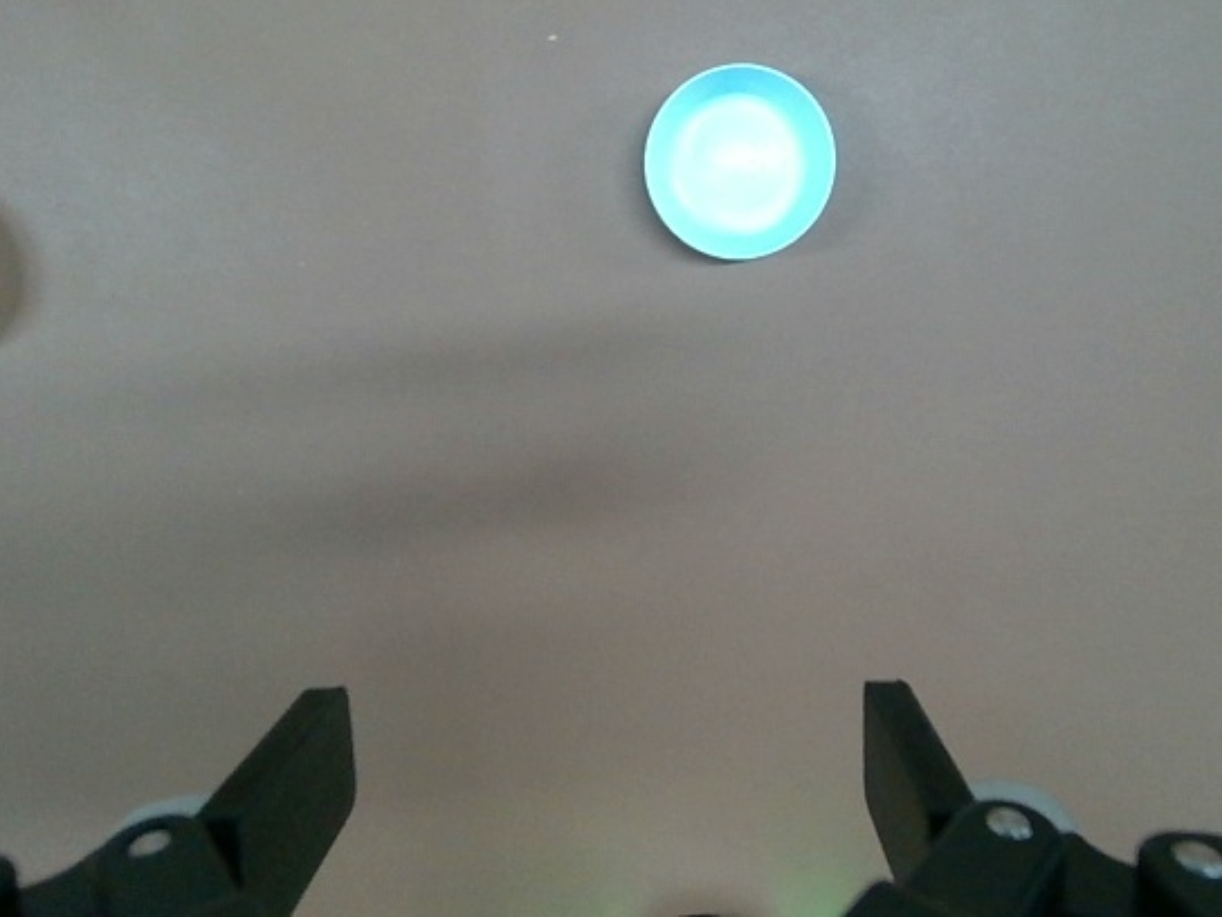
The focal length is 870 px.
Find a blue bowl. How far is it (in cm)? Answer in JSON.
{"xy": [740, 162], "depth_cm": 58.3}
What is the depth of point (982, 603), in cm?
64.1
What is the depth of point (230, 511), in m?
0.652
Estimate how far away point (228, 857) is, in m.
0.111
